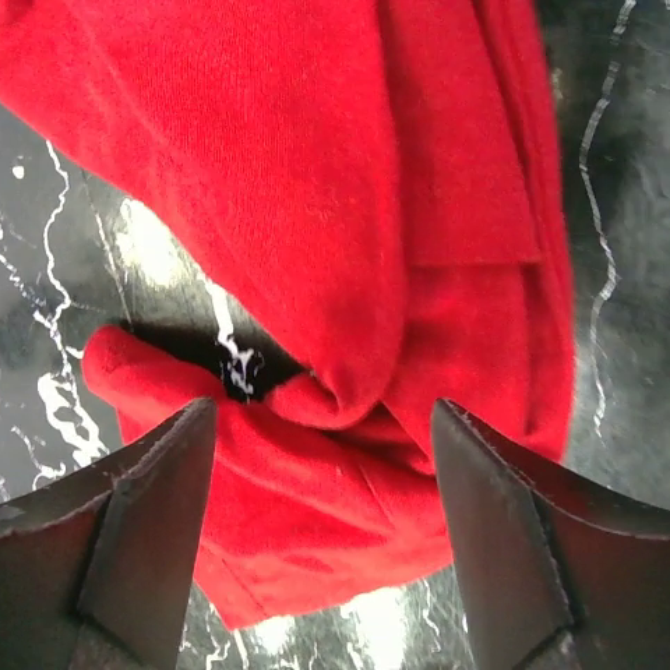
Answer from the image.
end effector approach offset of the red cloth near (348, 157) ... 0.045 metres.
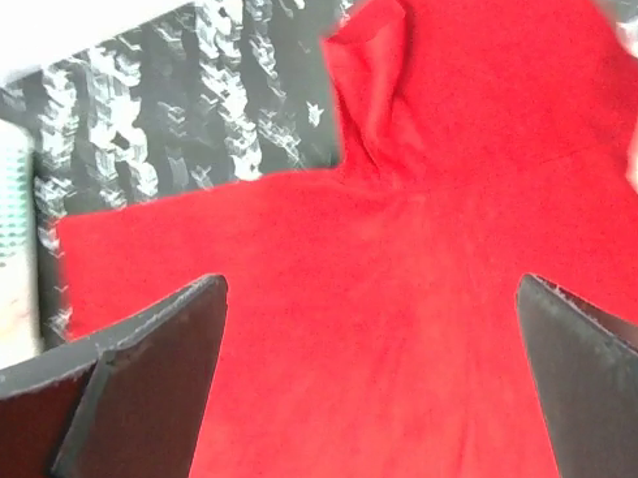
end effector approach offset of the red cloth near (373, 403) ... 0.063 metres.
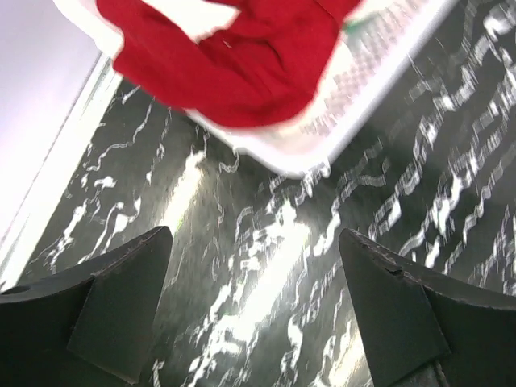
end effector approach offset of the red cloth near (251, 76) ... 0.158 metres.
